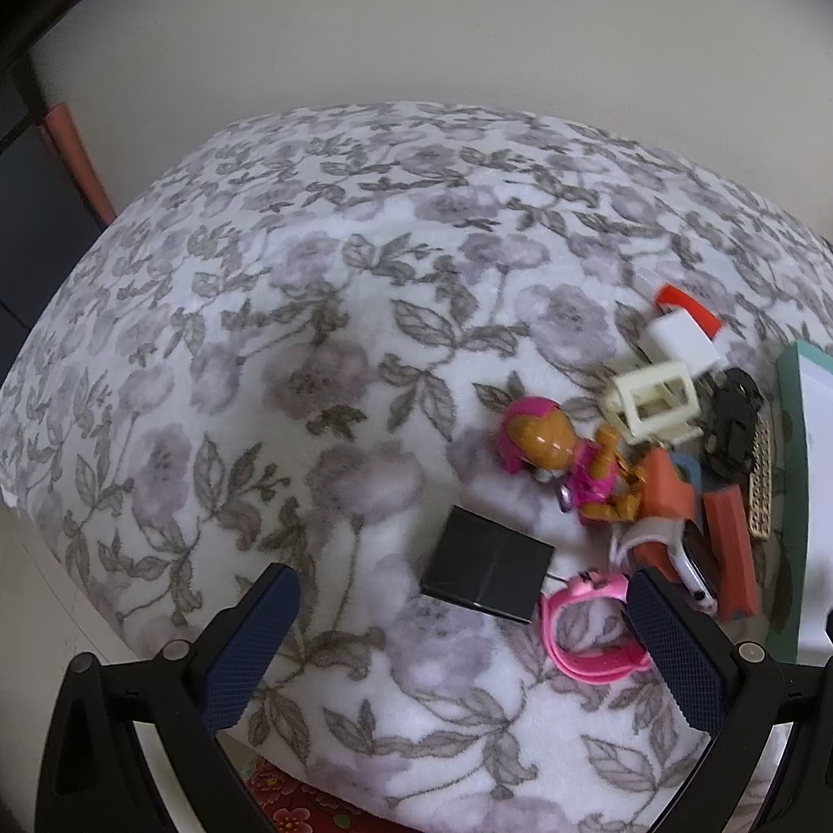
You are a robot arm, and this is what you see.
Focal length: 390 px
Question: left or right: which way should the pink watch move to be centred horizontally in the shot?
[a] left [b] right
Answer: a

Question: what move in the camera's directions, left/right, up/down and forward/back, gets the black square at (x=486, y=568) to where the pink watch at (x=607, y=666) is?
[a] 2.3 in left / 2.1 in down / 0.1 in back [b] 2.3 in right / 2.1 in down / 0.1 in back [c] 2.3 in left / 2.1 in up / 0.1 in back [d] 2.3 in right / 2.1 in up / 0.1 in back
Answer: b

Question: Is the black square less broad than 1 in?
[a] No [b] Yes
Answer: a

